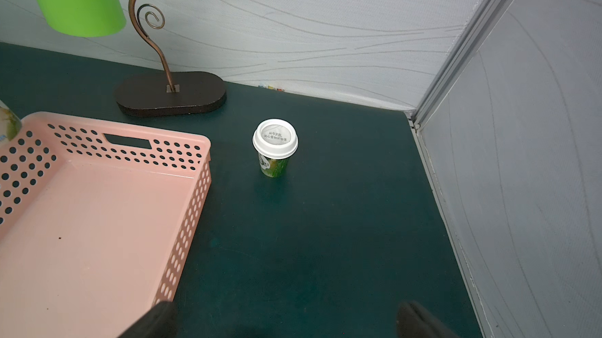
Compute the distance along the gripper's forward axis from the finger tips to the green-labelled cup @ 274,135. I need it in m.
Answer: 0.311 meters
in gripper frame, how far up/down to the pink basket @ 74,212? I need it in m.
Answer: 0.094 meters down
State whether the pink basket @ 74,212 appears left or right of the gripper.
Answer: left
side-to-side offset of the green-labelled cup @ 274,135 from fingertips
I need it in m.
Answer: 0.016 meters left
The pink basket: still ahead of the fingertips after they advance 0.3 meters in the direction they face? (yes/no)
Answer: no
